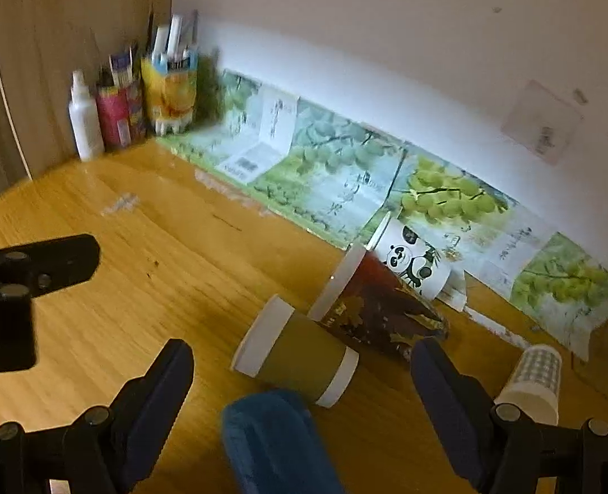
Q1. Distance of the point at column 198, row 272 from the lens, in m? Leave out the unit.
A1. 0.339

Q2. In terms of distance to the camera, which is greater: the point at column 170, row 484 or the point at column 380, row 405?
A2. point at column 380, row 405

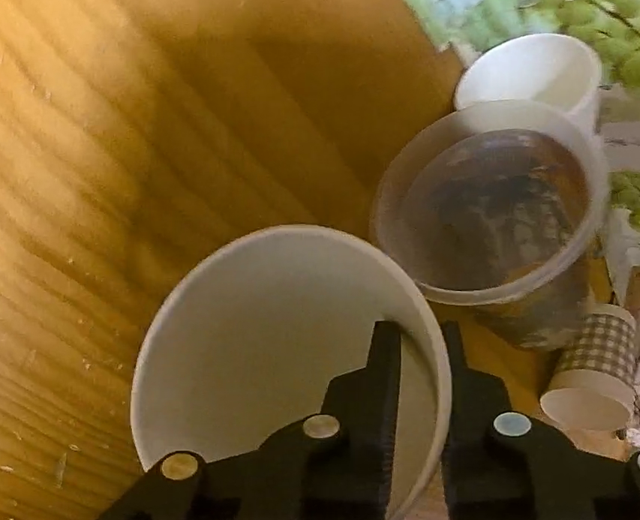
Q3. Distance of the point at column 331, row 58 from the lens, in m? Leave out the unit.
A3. 0.164

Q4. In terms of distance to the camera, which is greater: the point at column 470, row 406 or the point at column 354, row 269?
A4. point at column 354, row 269

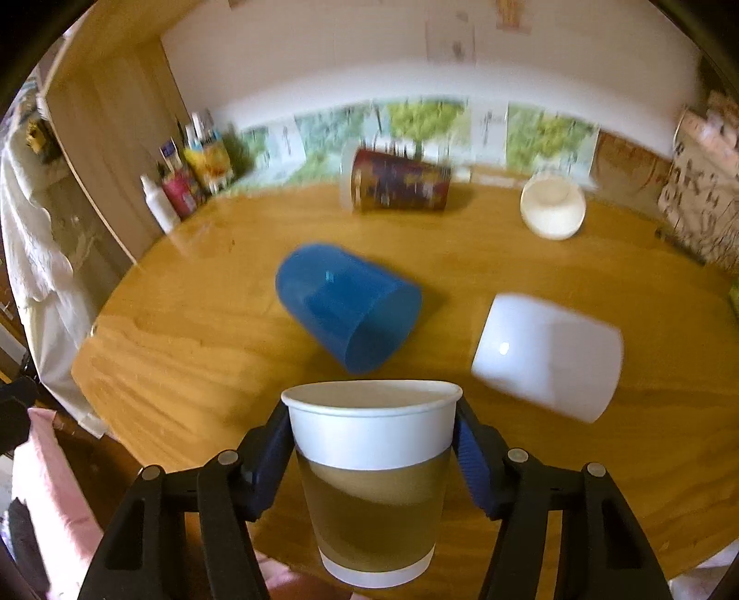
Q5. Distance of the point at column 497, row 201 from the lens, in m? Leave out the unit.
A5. 0.307

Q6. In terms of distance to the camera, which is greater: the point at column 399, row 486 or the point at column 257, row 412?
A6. point at column 257, row 412

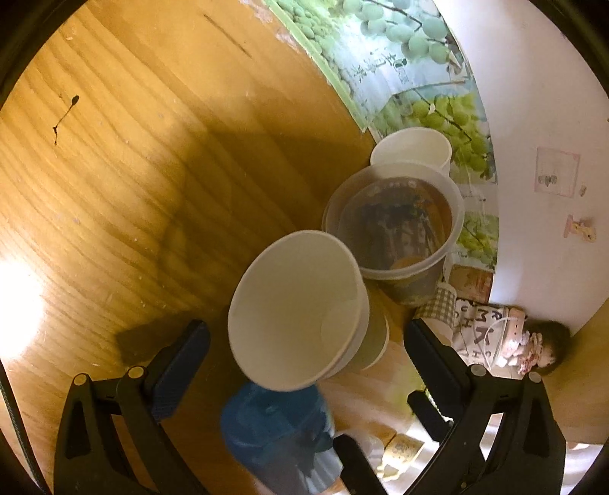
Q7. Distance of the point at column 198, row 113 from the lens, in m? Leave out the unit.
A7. 0.093

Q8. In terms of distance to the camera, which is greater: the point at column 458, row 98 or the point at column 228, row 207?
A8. point at column 458, row 98

